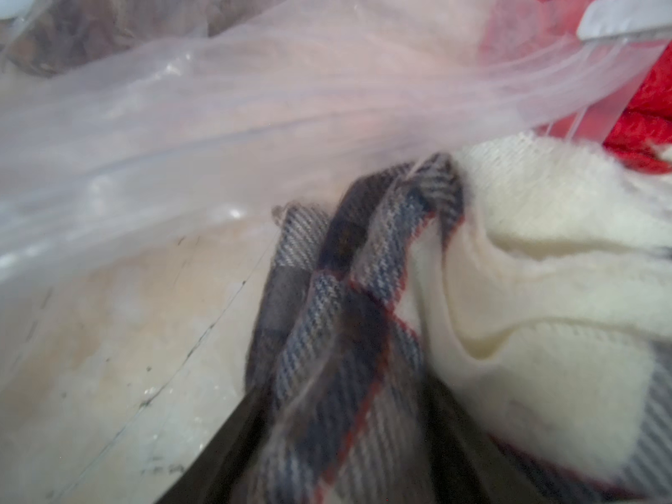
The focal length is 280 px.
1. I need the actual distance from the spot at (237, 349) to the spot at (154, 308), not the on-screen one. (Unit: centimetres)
4.1
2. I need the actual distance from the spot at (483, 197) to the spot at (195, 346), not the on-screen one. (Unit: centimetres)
12.1
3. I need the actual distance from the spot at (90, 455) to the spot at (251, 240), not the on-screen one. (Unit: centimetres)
9.3
